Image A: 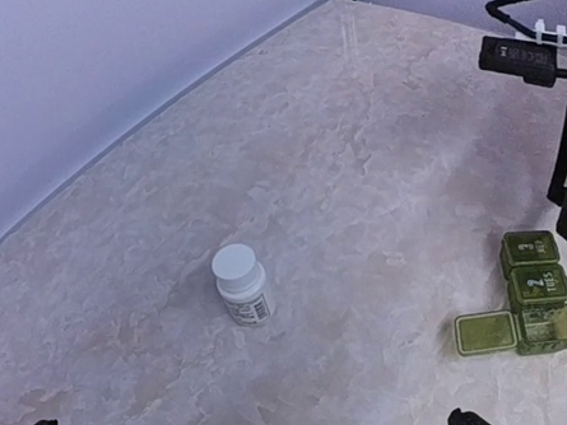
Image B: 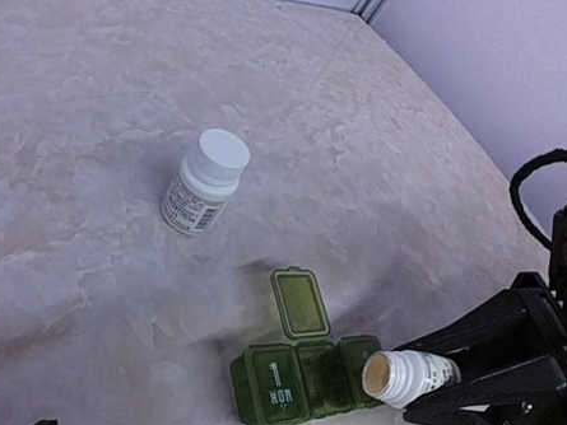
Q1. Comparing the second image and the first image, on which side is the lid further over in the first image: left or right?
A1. right

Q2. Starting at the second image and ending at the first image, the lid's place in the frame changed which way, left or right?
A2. right

